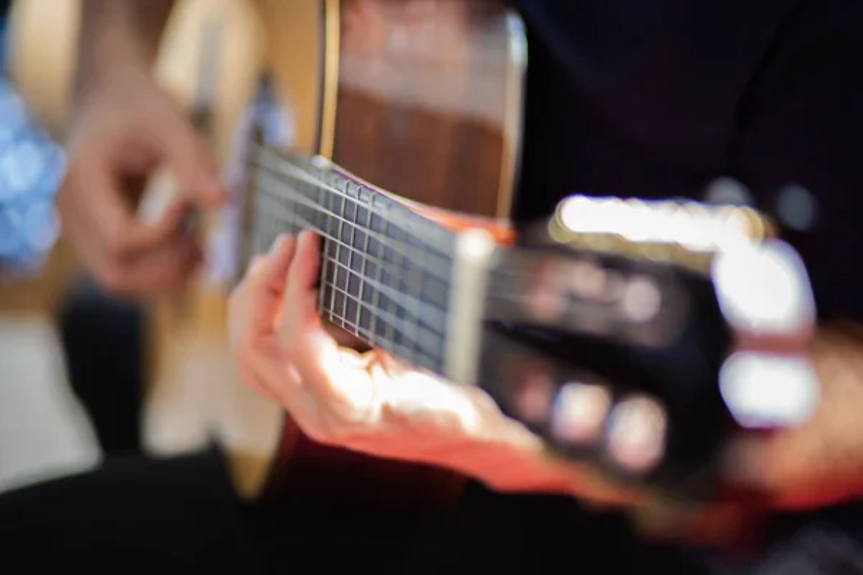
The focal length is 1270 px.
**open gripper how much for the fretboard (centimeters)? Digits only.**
5.7

